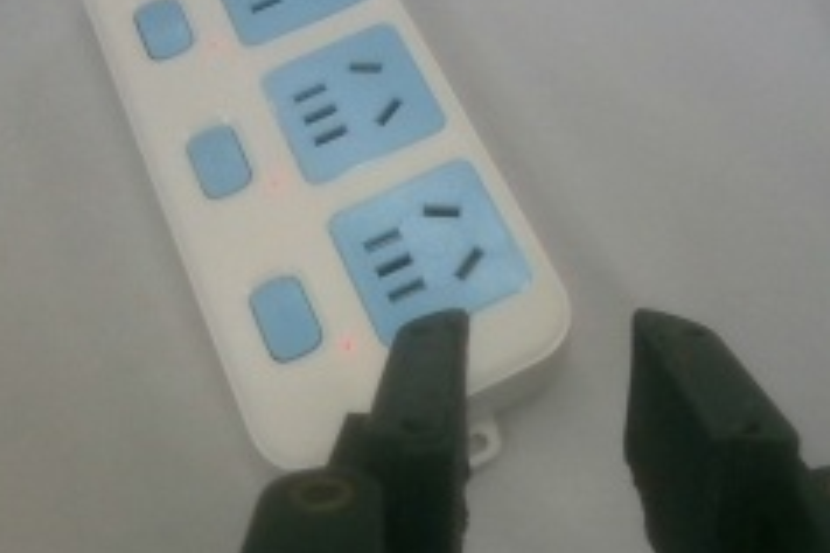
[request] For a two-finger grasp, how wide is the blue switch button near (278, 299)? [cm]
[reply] About 1.2 centimeters
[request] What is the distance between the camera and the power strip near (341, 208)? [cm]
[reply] About 16.5 centimeters
